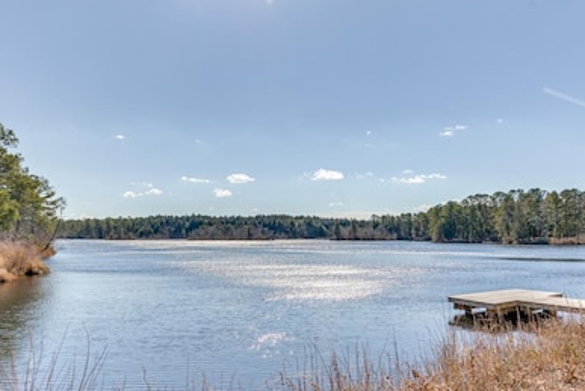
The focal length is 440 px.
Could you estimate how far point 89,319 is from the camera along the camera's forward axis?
1480 centimetres

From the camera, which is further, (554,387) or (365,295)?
(365,295)

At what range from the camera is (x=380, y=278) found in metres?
26.9

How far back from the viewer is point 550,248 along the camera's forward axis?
67665mm

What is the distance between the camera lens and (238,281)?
26313mm

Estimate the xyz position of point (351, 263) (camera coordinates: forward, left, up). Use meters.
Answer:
(41.19, -5.75, -6.68)

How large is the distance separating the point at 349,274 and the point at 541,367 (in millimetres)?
24587

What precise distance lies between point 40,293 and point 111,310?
6.89m

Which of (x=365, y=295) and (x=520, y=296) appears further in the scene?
(x=365, y=295)

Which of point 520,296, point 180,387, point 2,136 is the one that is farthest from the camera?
point 2,136

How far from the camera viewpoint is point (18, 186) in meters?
41.3

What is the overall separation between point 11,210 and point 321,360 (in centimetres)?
2790

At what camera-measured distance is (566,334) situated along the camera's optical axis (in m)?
7.34

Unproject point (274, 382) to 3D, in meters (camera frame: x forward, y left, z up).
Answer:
(7.90, 0.32, -3.53)

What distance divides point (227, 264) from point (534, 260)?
99.2ft

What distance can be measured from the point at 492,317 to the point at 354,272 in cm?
1894

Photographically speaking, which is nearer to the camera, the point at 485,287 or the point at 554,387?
the point at 554,387

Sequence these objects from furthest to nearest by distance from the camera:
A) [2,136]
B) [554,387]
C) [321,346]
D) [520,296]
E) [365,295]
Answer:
[2,136]
[365,295]
[520,296]
[321,346]
[554,387]

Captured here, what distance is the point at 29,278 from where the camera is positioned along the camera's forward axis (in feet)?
93.2

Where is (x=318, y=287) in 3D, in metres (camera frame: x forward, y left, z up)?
(22.97, -1.43, -5.02)

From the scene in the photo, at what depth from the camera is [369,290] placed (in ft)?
69.7

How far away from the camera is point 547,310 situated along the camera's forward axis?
1362 cm

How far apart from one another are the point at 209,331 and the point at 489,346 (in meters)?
8.32
